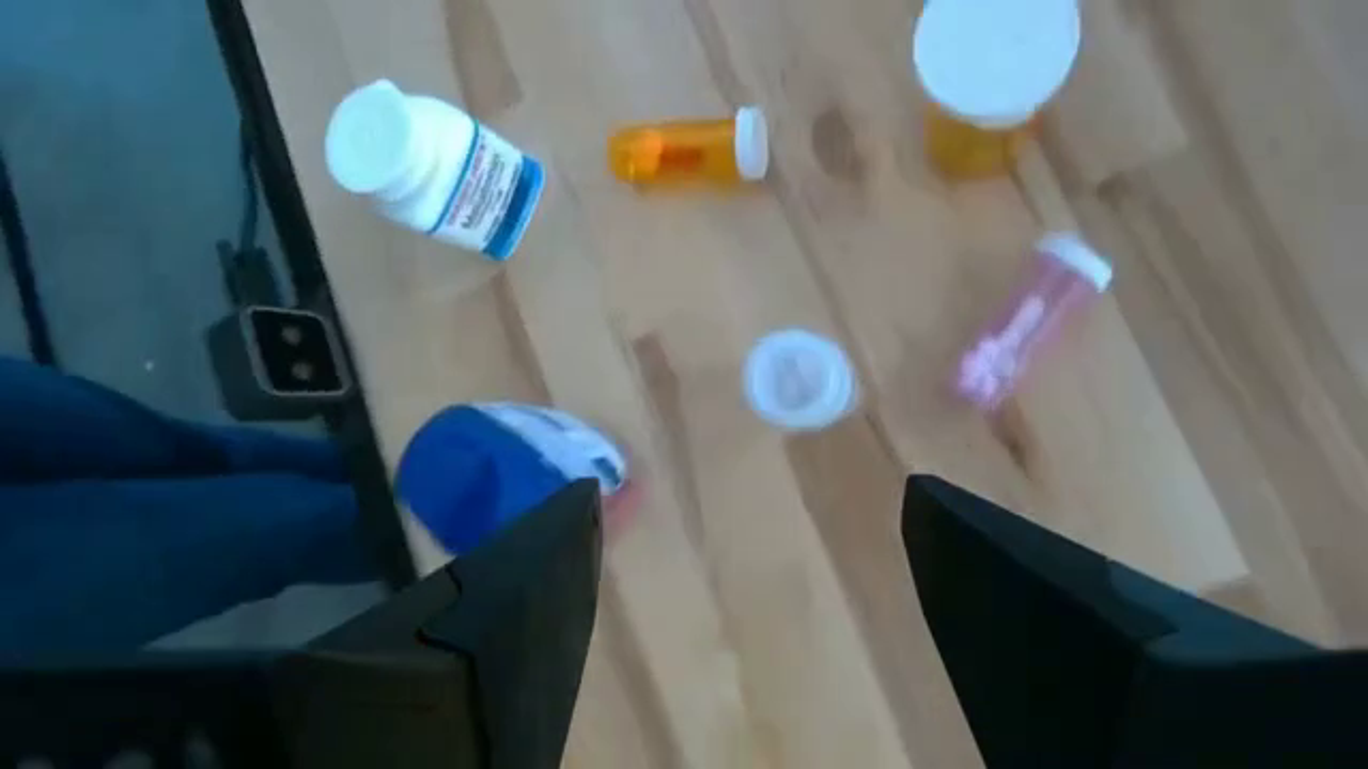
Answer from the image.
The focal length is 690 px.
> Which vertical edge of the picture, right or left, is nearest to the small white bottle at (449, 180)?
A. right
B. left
B. left
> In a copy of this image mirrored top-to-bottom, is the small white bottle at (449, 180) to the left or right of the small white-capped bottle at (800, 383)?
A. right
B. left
B. left
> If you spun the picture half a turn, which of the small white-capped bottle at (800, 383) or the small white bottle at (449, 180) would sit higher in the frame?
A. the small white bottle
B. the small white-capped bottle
B. the small white-capped bottle
